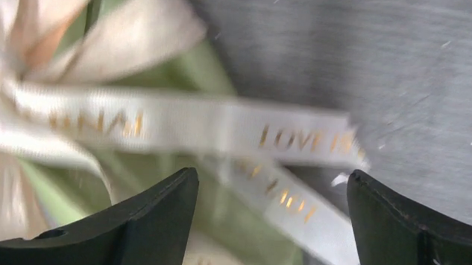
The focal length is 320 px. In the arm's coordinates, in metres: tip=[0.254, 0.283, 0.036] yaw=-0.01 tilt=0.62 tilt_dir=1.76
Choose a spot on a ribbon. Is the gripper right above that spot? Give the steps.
Ribbon: pixel (42, 115)
Spot straight below the gripper: (275, 163)
Gap right in the picture ~ -0.111 m
Gap up in the picture ~ 0.026 m
Picture right, in the arm's axes = (cos(yaw), sin(yaw)) = (cos(-0.01), sin(-0.01)) = (1.000, -0.010)
Picture up, in the arm's axes = (-sin(yaw), cos(yaw)) = (0.010, 1.000)
Move = gap right * picture right + gap up * picture up = -0.111 * (1.000, -0.010) + 0.026 * (0.010, 1.000) = (-0.111, 0.027) m
Goal = tip + move = (0.254, 0.283) + (-0.111, 0.027) = (0.143, 0.310) m
Length of the move = sqrt((-0.111)**2 + 0.027**2) = 0.114 m
Lined up (within 0.02 m)? 0.114 >= 0.02, so no
